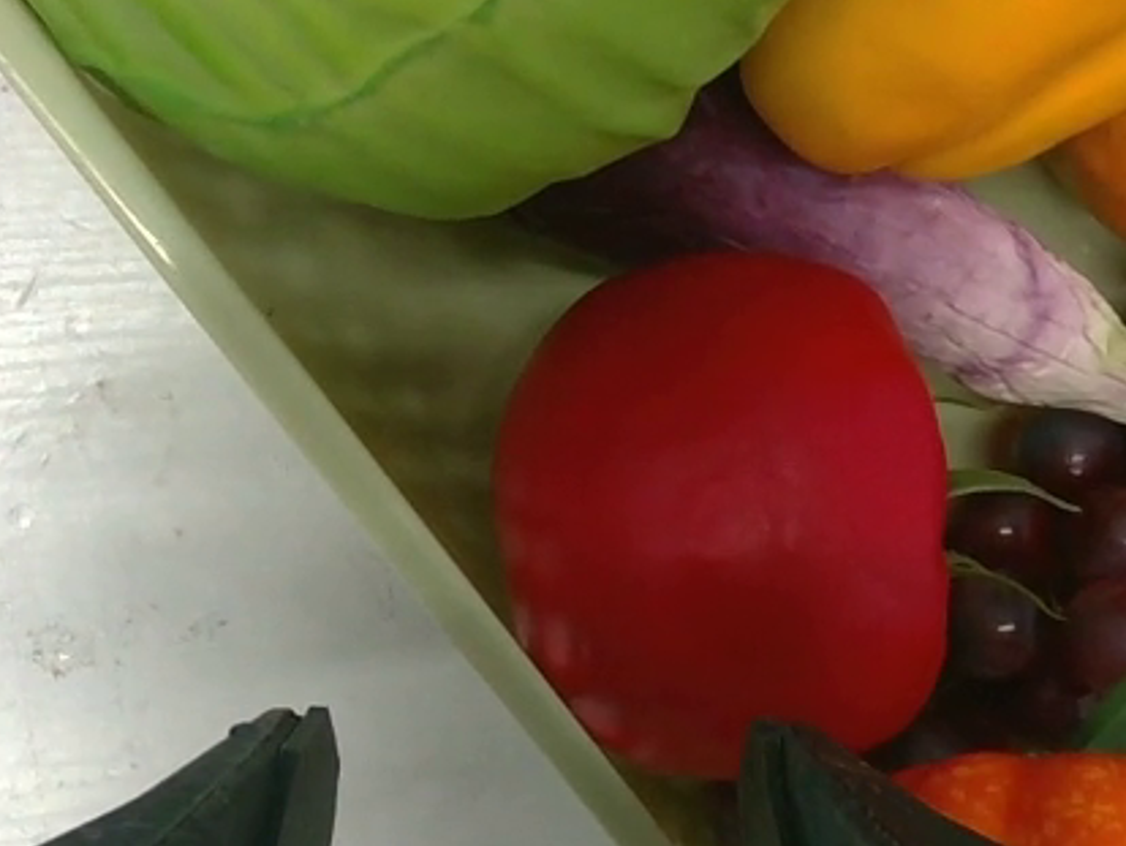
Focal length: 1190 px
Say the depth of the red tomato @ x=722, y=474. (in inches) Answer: 6
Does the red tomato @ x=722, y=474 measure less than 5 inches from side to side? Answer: yes
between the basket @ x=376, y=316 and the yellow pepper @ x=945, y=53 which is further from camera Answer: basket
